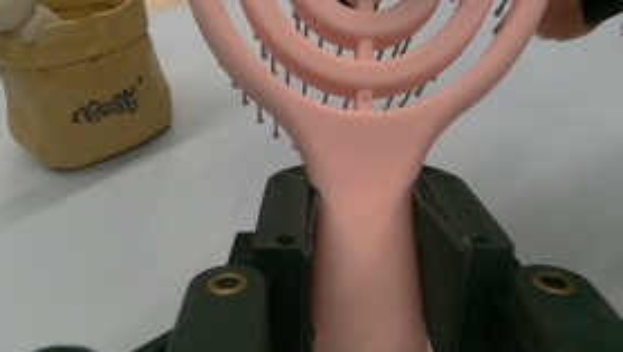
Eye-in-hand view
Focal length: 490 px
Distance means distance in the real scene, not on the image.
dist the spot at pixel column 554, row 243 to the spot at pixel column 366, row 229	16.0 centimetres
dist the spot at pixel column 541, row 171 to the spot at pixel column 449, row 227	19.4 centimetres
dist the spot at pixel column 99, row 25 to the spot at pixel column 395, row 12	18.1 centimetres
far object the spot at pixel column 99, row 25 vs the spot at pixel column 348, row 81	the spot at pixel column 99, row 25
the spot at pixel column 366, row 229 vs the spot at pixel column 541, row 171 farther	the spot at pixel column 541, row 171
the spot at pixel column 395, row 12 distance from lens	8.3 centimetres
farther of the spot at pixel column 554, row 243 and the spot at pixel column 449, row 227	the spot at pixel column 554, row 243
